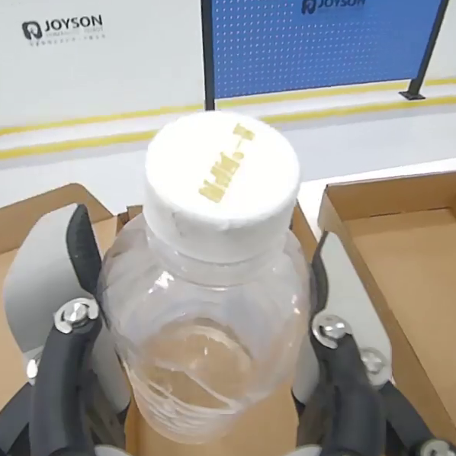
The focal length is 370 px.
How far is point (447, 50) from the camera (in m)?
2.544
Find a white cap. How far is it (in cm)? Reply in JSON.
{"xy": [219, 174], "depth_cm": 7.9}
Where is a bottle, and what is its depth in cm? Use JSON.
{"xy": [203, 291], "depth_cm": 9.3}
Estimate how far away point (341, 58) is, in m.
2.365
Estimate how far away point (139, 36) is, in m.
1.988
